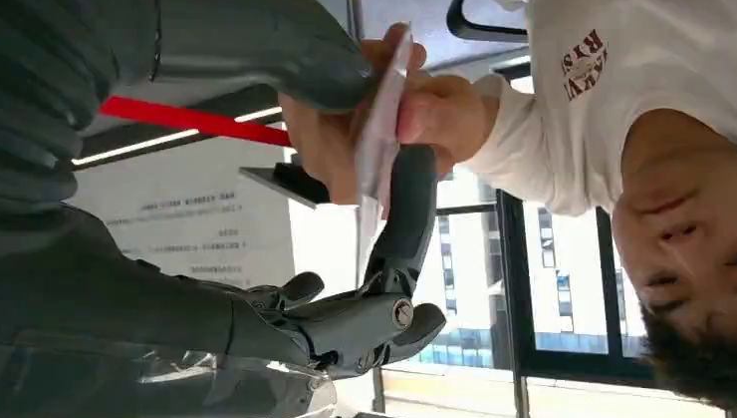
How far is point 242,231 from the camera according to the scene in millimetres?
2863

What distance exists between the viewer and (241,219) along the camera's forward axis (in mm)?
2874

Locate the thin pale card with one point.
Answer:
[377,145]

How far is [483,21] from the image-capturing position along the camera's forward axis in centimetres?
101.0

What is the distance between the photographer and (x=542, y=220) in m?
2.72

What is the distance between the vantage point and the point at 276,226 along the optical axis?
108.59 inches

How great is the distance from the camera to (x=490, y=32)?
1.00 meters

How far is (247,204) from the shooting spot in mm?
2863

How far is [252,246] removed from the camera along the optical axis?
2.82 meters
